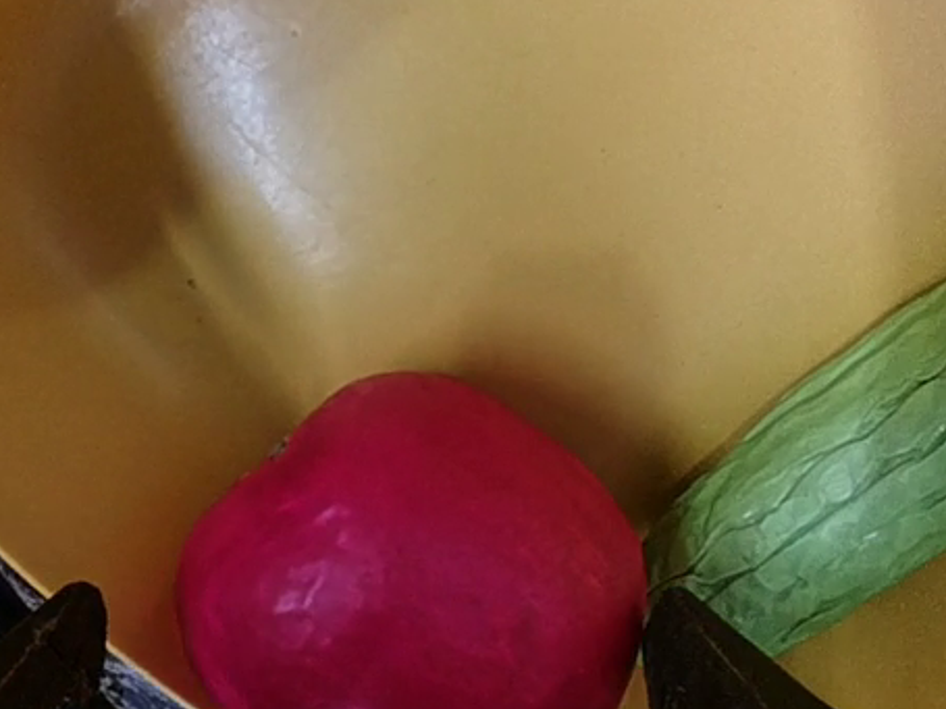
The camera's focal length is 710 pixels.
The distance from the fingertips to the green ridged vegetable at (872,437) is 83 mm.
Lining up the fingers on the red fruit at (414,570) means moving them 5 mm to the right and 14 mm up.
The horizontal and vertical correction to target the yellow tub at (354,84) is 4 mm to the left and 65 mm up.
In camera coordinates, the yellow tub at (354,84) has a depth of 115 mm.
